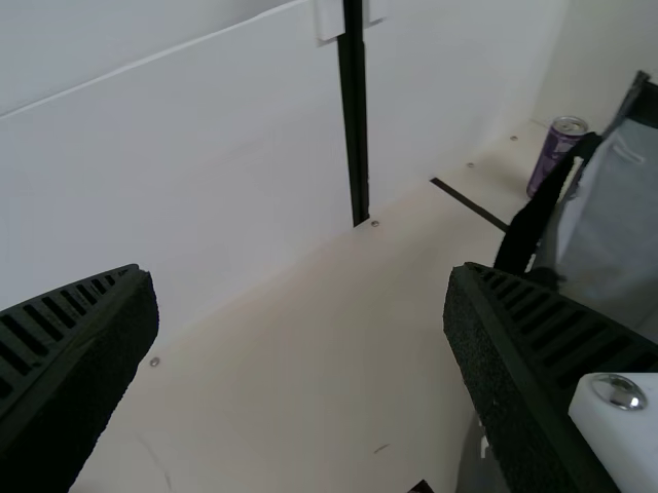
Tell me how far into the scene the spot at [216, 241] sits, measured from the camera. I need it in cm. 58.0 cm
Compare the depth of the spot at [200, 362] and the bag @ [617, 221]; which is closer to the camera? the bag @ [617, 221]
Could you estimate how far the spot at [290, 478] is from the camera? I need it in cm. 50.4 cm
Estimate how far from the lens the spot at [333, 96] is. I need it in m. 0.553 m
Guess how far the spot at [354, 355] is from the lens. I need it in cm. 60.0 cm
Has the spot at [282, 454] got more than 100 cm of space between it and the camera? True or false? false
